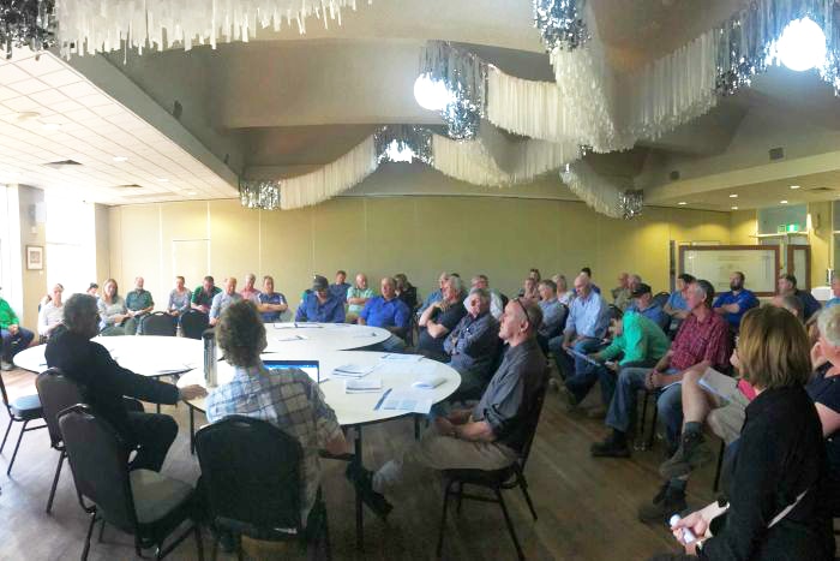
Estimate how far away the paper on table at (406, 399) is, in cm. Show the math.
Edges: (383, 399), (433, 403)
Actual size ~ 25.5 cm
Size in the image = sqrt((433 - 383)**2 + (403 - 399)**2) = 50 px
Focal length ~ 480 px
Depth = focal length * actual size / size in the image = 480 * 25.5 / 50 = 244.8 cm
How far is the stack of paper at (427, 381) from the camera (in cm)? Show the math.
Edges: (411, 385), (447, 379)
Actual size ~ 21.3 cm
Size in the image = sqrt((447 - 411)**2 + (385 - 379)**2) = 36 px
Depth = focal length * actual size / size in the image = 480 * 21.3 / 36 = 284.0 cm
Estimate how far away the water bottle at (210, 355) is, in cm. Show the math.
Edges: (209, 329), (211, 388)
Actual size ~ 34.0 cm
Size in the image = sqrt((211 - 209)**2 + (388 - 329)**2) = 59 px
Depth = focal length * actual size / size in the image = 480 * 34.0 / 59 = 276.6 cm
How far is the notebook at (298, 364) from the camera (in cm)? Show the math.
Edges: (265, 366), (319, 367)
Actual size ~ 31.8 cm
Size in the image = sqrt((319 - 265)**2 + (367 - 366)**2) = 54 px
Depth = focal length * actual size / size in the image = 480 * 31.8 / 54 = 282.7 cm
